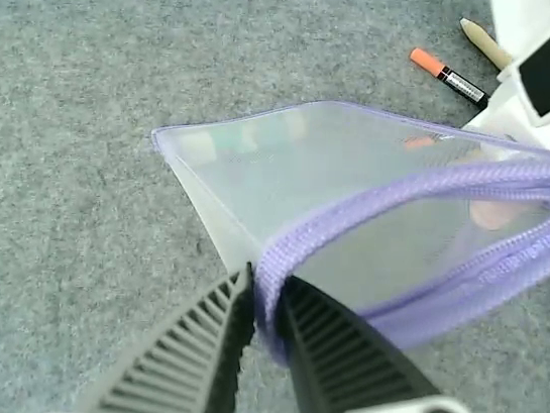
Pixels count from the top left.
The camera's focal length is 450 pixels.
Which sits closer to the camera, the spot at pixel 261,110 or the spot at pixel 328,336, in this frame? the spot at pixel 328,336
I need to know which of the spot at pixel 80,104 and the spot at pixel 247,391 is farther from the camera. the spot at pixel 80,104
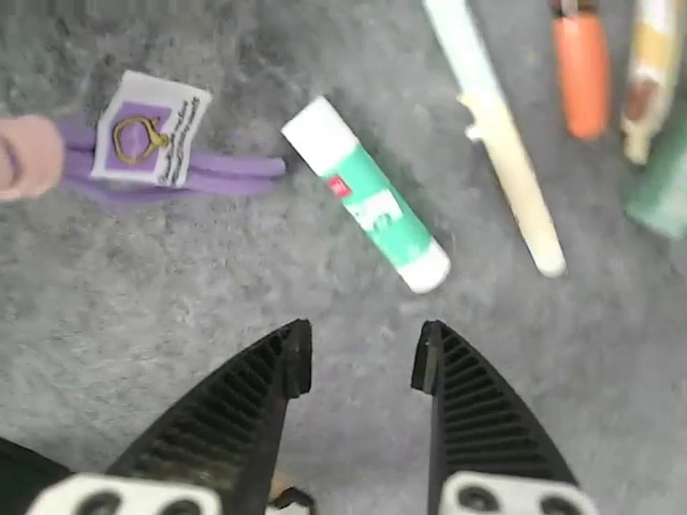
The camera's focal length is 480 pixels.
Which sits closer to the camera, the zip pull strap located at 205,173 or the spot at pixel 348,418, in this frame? the zip pull strap located at 205,173
